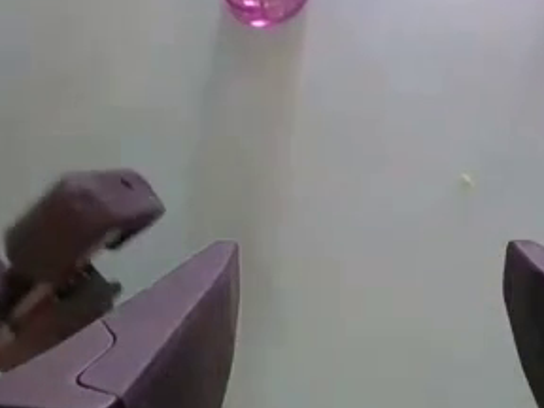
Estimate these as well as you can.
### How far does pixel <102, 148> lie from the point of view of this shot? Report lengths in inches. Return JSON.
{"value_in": 17.4}

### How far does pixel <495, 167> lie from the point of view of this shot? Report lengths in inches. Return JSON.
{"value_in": 14.7}

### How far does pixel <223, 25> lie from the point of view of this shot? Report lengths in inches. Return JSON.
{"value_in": 18.1}

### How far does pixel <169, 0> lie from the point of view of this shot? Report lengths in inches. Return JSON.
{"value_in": 18.9}

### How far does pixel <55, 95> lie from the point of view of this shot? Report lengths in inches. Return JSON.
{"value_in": 18.5}

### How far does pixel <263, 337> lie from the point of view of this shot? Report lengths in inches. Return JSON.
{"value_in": 14.6}

